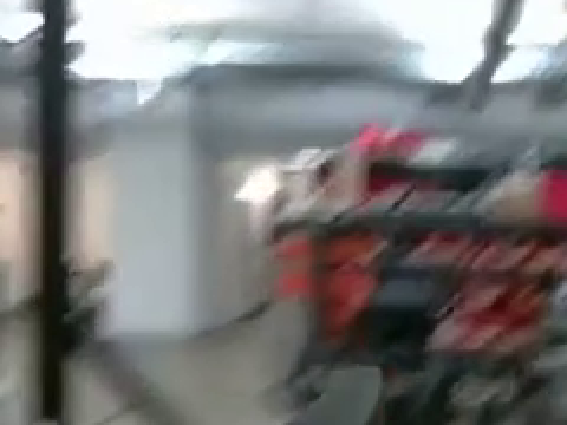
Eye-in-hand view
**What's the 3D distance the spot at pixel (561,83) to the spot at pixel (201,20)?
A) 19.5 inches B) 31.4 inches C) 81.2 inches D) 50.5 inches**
C

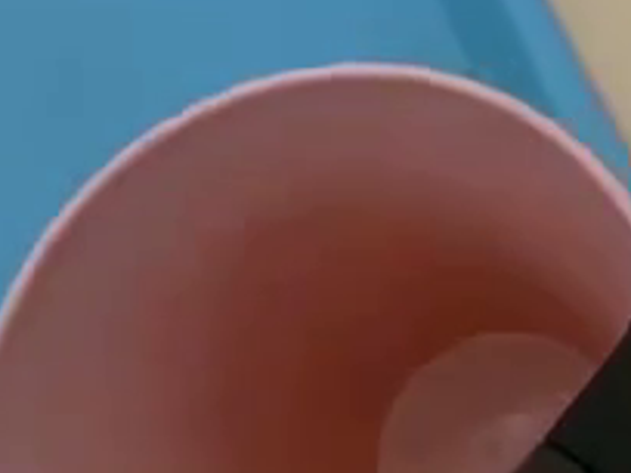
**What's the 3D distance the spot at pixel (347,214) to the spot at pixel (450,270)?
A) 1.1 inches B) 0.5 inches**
A

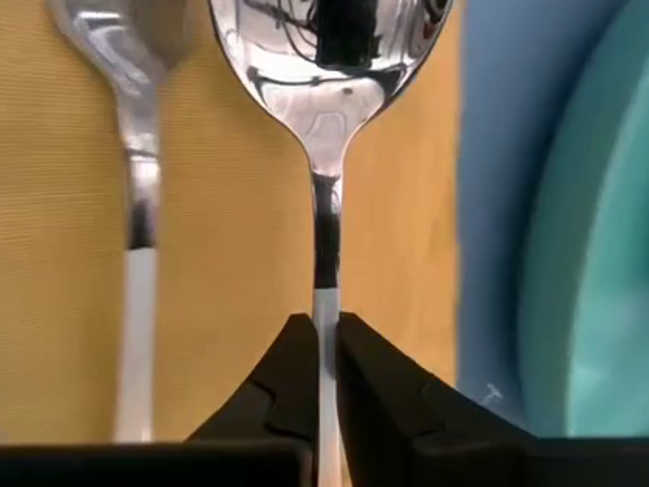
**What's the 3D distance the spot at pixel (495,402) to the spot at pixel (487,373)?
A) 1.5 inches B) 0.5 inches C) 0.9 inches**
B

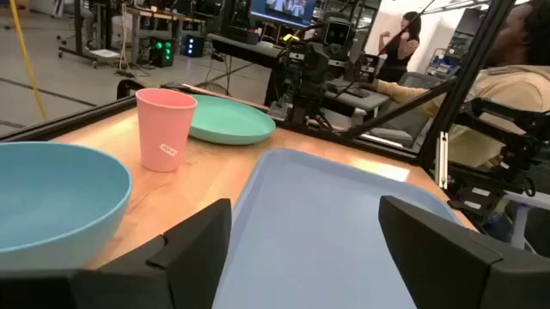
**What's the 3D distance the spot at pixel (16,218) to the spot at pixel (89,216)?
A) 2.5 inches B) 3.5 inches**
A

